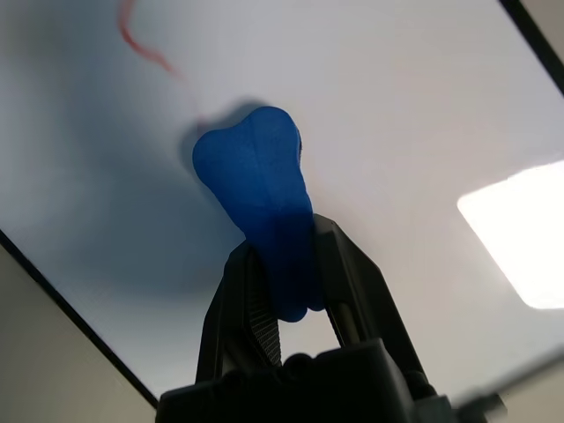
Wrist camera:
<question>is the spot at pixel (433, 190) behind the eraser at (254, 181) depth-wise</question>
<answer>Yes.</answer>
<question>is the spot at pixel (365, 302) behind the spot at pixel (78, 239) depth-wise</question>
<answer>No.</answer>
<question>is the spot at pixel (227, 294) behind the spot at pixel (410, 299) depth-wise</question>
<answer>No.</answer>
<question>What distance separates the spot at pixel (519, 115) from the camera?</question>
<answer>The depth is 143 mm.</answer>
<question>How far is the spot at pixel (96, 92) from where the picture was taken?</question>
<answer>The depth is 144 mm.</answer>
<question>The spot at pixel (96, 92) from the eraser at (254, 181), distance?</question>
<answer>I get 81 mm.</answer>
